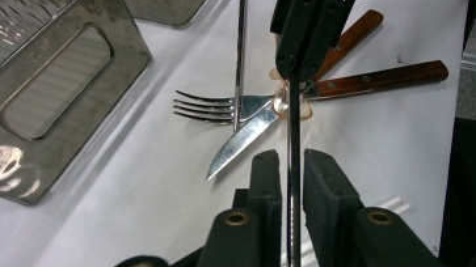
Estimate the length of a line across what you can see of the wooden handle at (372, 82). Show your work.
Physical size ≈ 9.9 cm
Edges: (317, 92), (446, 69)
Apparent size = √((446 − 317)² + (92 − 69)²) = 131 px
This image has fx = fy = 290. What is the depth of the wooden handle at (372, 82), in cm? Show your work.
Depth = focal length × physical size ÷ apparent size = 290 × 9.9 ÷ 131 = 21.9 cm
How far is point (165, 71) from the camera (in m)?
0.242
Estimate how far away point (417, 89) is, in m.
0.215
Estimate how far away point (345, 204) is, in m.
0.077
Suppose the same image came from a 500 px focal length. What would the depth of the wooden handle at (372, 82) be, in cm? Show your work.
Depth = focal length × physical size ÷ apparent size = 500 × 9.9 ÷ 131 = 37.8 cm
